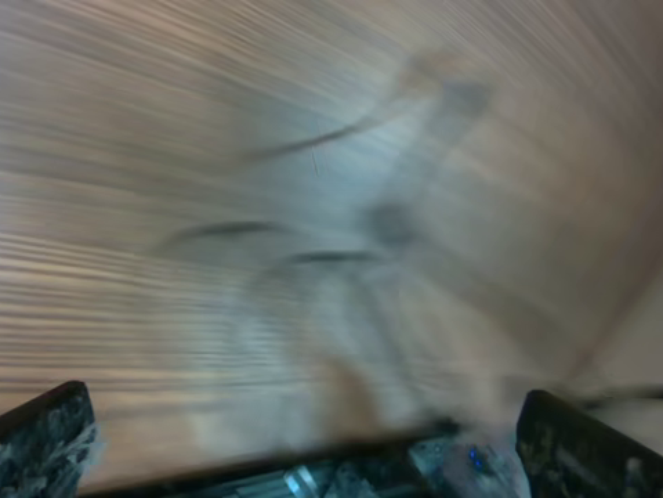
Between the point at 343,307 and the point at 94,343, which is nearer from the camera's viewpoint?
the point at 94,343

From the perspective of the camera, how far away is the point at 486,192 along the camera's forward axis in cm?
43.1

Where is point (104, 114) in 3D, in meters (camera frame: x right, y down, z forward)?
(-0.119, -0.071, 0.229)

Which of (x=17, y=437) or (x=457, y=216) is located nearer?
(x=17, y=437)

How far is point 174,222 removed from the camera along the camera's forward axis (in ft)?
0.920

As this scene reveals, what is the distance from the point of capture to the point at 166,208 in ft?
0.894

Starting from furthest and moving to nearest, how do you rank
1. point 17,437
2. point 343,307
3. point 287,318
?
point 343,307, point 287,318, point 17,437

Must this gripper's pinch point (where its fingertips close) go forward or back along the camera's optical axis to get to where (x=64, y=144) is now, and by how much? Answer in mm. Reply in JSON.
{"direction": "forward", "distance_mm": 131}

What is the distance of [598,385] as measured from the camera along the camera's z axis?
88.3 centimetres

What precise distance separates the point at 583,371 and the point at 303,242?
75.9 centimetres

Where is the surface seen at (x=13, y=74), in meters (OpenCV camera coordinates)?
(-0.149, -0.082, 0.201)

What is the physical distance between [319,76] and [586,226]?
1.445 feet

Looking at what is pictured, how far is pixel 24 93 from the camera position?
0.206 meters

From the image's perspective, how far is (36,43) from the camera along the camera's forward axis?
0.200 meters

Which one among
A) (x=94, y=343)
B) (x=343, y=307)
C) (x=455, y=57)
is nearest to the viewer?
(x=94, y=343)

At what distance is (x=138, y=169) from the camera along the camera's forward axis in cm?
25.2

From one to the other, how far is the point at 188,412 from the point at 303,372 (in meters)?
0.110

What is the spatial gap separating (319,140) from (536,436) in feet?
0.813

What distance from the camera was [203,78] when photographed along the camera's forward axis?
24.6 cm

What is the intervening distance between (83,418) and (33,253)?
7.76 inches

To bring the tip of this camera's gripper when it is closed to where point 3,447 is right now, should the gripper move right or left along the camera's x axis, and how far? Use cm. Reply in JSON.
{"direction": "left", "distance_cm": 4.5}

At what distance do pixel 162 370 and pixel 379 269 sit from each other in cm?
20.0

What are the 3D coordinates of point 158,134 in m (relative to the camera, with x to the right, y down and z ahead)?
(-0.098, -0.064, 0.248)

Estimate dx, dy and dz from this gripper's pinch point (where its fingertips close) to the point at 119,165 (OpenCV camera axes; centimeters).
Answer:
(-11.4, -8.1, 15.1)

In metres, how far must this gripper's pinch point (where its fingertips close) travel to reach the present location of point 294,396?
0.362

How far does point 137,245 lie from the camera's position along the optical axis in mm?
274

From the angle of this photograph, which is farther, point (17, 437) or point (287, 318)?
point (287, 318)
